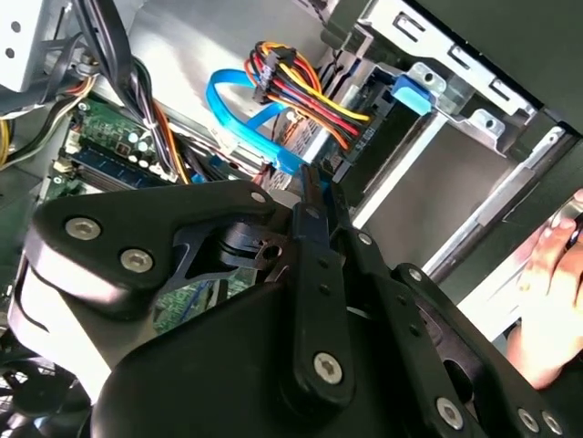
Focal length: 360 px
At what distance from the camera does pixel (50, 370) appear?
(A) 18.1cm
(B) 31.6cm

B

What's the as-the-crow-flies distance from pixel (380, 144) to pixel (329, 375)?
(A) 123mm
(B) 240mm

A

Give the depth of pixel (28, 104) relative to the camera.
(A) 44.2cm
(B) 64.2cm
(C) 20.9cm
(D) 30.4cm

C

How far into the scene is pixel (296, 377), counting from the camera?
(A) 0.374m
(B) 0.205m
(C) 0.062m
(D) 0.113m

C

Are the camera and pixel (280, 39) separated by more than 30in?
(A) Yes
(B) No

B

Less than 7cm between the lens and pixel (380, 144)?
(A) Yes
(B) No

B

